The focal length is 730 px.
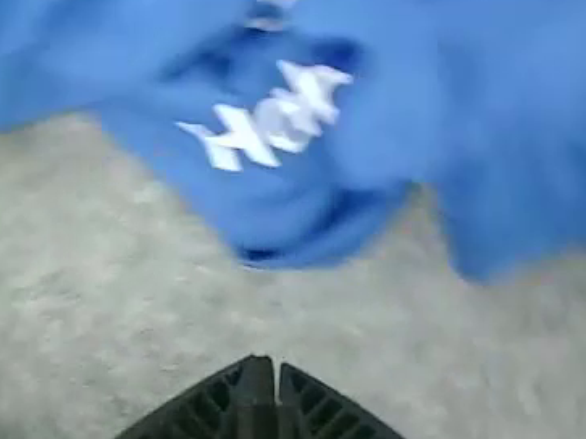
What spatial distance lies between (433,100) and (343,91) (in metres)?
0.027

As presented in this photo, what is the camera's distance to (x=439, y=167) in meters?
0.220

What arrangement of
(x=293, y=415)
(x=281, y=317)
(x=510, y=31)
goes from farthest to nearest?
1. (x=281, y=317)
2. (x=510, y=31)
3. (x=293, y=415)

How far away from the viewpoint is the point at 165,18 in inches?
8.35

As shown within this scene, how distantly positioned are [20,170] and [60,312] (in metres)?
0.047

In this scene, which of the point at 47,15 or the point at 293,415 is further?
the point at 47,15

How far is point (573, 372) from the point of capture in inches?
9.55

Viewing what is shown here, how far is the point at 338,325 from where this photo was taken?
238 millimetres

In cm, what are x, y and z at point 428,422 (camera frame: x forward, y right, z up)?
(24.6, 4.7, -7.0)

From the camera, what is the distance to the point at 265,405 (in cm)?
11.6

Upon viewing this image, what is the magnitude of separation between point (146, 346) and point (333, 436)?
0.464ft

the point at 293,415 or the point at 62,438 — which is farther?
the point at 62,438

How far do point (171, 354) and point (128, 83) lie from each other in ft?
0.287

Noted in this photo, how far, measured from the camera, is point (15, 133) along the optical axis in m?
0.224

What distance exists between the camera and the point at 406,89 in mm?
213

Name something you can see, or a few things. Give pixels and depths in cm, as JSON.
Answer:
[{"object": "blue shirt", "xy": [520, 66], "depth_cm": 20.9}]

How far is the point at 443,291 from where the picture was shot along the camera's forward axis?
236 millimetres

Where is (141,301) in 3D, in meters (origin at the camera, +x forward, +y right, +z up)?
(0.236, -0.049, -0.026)
